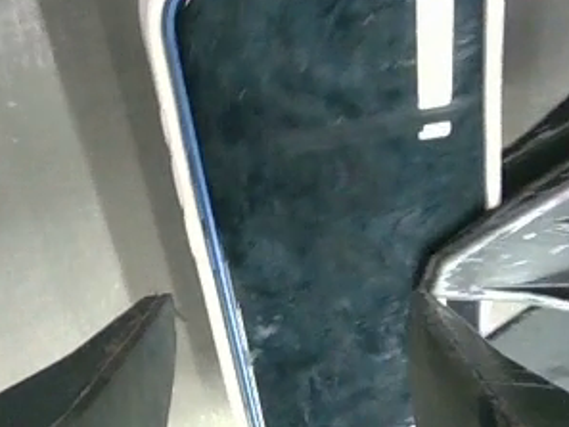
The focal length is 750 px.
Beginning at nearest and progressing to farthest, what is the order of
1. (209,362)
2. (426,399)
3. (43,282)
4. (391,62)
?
(426,399), (391,62), (43,282), (209,362)

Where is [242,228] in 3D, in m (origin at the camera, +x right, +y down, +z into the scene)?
(-0.009, 0.003, 0.163)

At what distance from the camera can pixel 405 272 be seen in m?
0.188

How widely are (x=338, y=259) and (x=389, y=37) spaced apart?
5.4cm

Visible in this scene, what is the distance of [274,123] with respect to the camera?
15.3 centimetres

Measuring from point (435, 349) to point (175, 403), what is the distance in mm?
118

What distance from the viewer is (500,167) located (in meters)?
0.197

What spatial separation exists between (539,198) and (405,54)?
56mm

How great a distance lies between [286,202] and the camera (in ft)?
0.537

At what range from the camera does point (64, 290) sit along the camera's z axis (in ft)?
0.596

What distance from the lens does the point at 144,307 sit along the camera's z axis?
137mm

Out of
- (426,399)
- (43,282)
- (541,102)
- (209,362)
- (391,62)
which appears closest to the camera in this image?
(426,399)

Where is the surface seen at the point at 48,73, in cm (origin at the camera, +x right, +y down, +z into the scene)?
(-5.0, -3.0, 15.8)

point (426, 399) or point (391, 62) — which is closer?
point (426, 399)

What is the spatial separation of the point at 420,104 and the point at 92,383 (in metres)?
0.097

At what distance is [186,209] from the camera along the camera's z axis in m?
0.159

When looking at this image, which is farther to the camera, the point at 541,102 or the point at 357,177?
the point at 541,102

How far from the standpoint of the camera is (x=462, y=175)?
0.179 m

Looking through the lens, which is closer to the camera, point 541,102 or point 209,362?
point 209,362

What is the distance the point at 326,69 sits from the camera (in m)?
0.151

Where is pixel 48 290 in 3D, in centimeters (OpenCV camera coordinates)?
(-5.7, 1.8, 17.9)

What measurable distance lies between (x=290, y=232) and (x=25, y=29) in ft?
0.230

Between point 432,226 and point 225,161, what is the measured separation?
59 millimetres
